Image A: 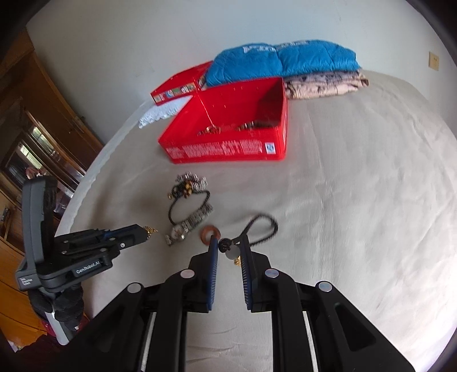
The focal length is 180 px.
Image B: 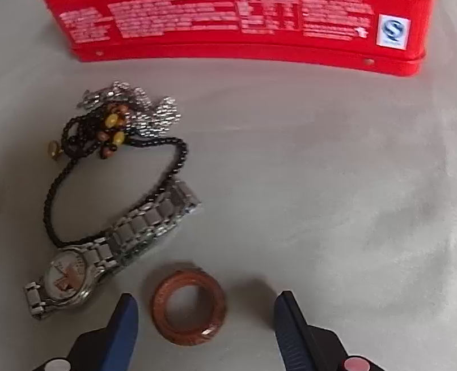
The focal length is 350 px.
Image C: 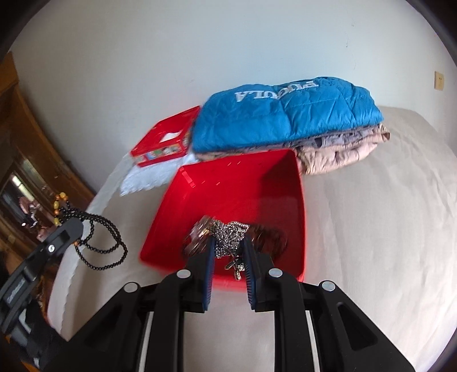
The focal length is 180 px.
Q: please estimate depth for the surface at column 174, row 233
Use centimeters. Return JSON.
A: {"answer_cm": 34.1}
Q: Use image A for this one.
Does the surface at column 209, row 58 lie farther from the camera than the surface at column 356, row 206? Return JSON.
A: {"answer": true}
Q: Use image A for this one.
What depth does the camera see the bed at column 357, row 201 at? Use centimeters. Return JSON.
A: {"answer_cm": 20.3}
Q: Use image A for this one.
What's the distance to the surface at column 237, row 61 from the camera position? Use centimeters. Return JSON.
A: {"answer_cm": 42.3}
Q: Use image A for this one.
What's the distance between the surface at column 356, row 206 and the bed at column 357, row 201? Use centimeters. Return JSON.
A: {"answer_cm": 1.0}
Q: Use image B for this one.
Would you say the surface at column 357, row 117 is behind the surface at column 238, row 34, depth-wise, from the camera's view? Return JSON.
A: {"answer": false}
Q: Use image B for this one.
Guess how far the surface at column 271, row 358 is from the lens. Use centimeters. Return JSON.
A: {"answer_cm": 11.4}
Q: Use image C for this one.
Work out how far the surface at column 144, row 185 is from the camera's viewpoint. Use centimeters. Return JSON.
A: {"answer_cm": 50.2}
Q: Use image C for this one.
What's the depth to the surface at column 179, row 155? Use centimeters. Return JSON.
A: {"answer_cm": 50.8}
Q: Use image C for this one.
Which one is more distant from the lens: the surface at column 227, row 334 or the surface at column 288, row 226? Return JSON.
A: {"answer": "surface at column 288, row 226"}
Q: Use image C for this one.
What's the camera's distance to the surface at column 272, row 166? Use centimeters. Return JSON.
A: {"answer_cm": 33.9}
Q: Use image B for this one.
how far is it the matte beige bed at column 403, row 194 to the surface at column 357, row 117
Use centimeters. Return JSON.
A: {"answer_cm": 4.7}
